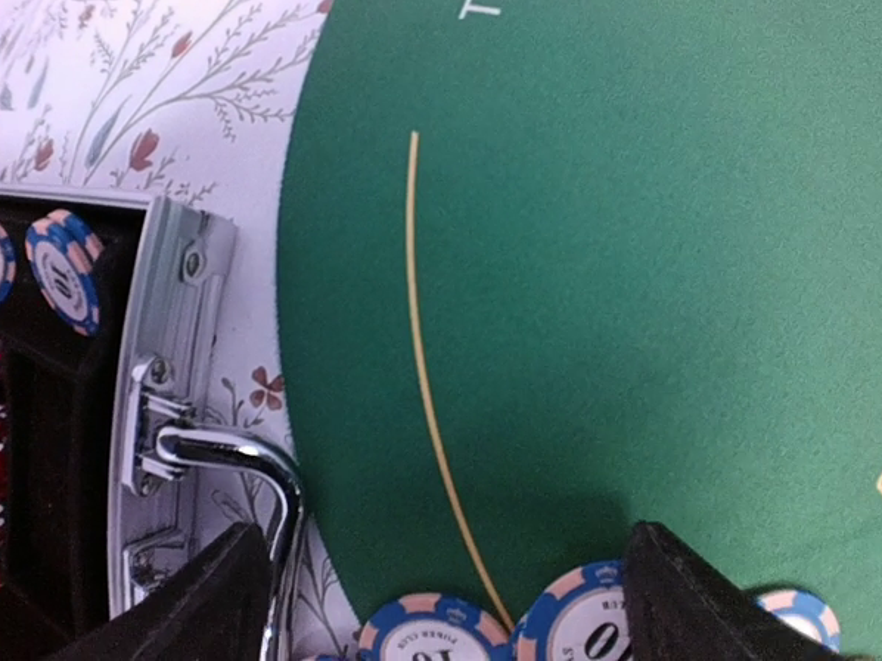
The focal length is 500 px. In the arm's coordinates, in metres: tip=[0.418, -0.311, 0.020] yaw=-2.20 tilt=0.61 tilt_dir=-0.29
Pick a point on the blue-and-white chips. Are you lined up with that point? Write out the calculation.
Blue-and-white chips: at (583, 624)
Spot straight below the gripper: (460, 534)
Gap right in the image ~ 0.029 m
Gap up in the image ~ -0.017 m
Image right, in the arm's axes = (cos(yaw), sin(yaw)) = (cos(-2.20), sin(-2.20)) = (-0.589, -0.808)
Image up, in the arm's axes = (-sin(yaw), cos(yaw)) = (0.808, -0.589)
Move = gap right * image right + gap up * image up = 0.029 * (-0.589, -0.808) + (-0.017) * (0.808, -0.589) = (-0.031, -0.013) m
Goal = tip + move = (0.418, -0.311) + (-0.031, -0.013) = (0.387, -0.324) m
Distance to move = sqrt((-0.031)**2 + (-0.013)**2) = 0.034 m
Lined up (within 0.02 m)? 0.034 >= 0.02, so no
